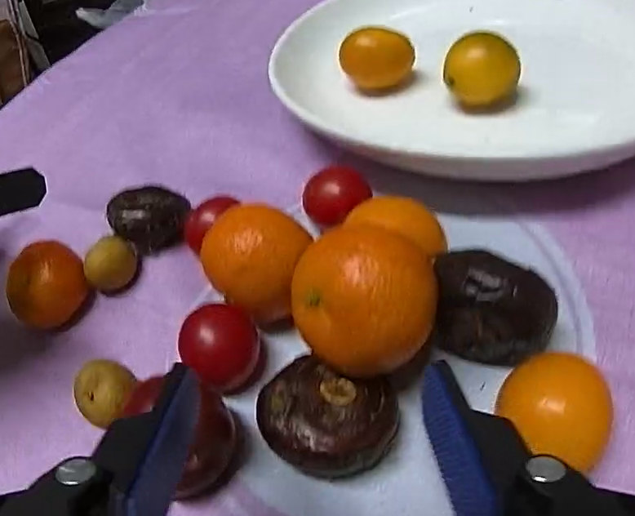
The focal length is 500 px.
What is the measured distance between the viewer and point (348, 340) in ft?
0.442

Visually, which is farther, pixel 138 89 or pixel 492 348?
pixel 138 89

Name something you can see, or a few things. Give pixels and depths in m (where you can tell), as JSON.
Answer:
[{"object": "white plate", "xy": [605, 129]}, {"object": "dark brown fruit", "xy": [328, 425], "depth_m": 0.138}]

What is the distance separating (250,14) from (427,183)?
30.1 cm

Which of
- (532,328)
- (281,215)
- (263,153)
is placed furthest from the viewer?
(263,153)

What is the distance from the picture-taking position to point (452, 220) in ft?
0.680

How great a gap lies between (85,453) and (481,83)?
0.240m

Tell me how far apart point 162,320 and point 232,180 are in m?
0.091

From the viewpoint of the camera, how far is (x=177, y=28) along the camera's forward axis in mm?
448

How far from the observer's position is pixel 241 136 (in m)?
0.290

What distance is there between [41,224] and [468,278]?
266 mm

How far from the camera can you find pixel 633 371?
14.0 centimetres

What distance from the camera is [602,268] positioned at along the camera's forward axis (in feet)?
0.560

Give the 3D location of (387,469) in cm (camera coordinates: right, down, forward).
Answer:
(2.2, 6.5, 14.5)

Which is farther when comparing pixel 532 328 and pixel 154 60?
pixel 154 60

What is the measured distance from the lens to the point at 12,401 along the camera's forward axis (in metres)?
0.195

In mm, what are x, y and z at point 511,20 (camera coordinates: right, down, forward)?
(138, -168, 308)

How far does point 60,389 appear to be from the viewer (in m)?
0.195
